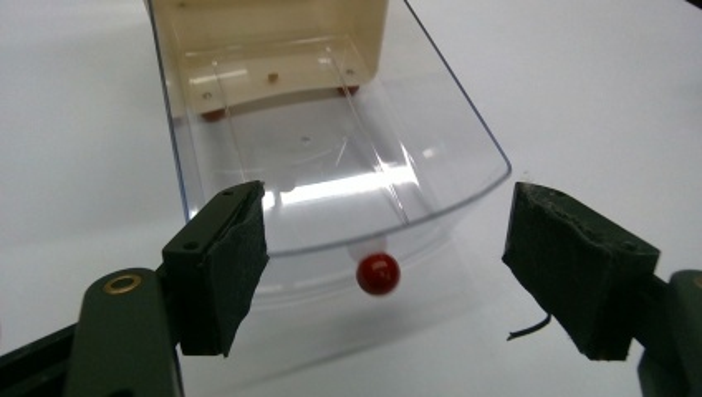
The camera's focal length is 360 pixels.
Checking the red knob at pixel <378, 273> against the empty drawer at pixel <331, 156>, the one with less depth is the red knob.
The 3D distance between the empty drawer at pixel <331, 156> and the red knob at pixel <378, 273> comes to 10.2 centimetres.
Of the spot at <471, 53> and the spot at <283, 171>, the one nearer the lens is the spot at <283, 171>.
